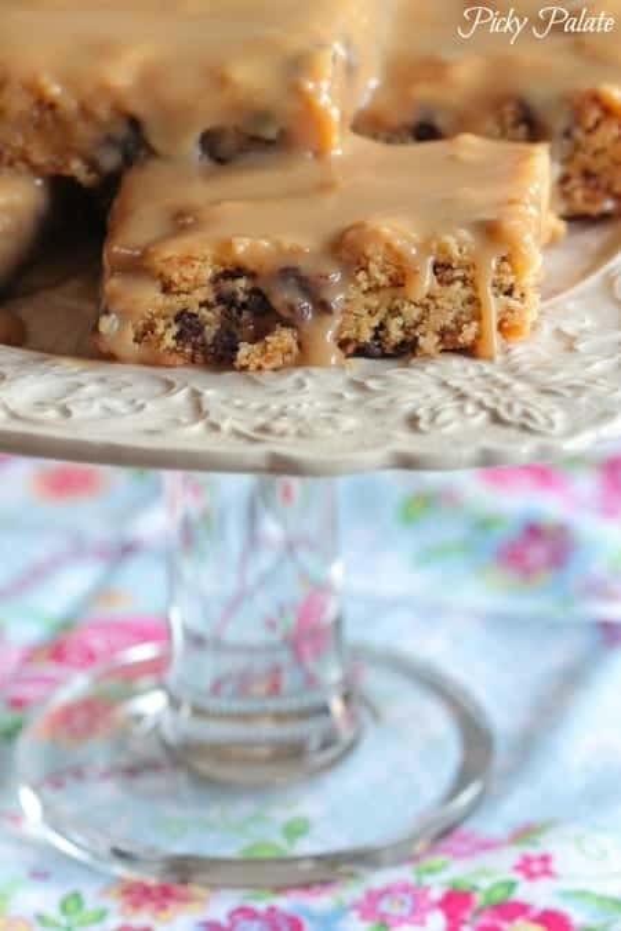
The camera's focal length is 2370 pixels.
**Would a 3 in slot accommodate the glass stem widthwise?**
Yes.

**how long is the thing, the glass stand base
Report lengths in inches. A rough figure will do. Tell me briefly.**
Looks like 3 in.

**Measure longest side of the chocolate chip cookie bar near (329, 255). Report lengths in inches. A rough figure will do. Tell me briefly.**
3 in.

